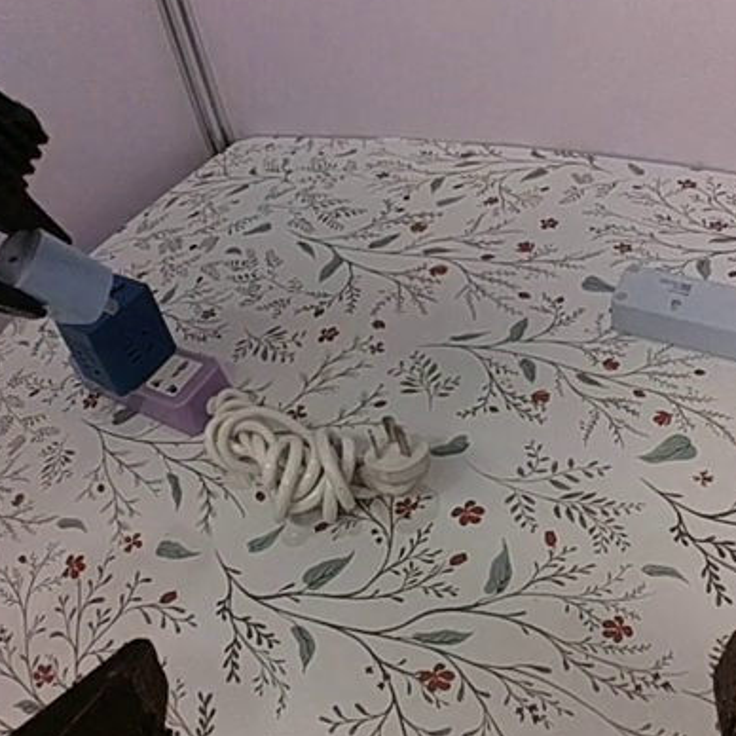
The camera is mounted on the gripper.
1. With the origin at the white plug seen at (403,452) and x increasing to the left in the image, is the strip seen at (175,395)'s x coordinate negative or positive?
positive
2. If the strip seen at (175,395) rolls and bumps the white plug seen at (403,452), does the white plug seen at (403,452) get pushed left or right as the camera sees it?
right
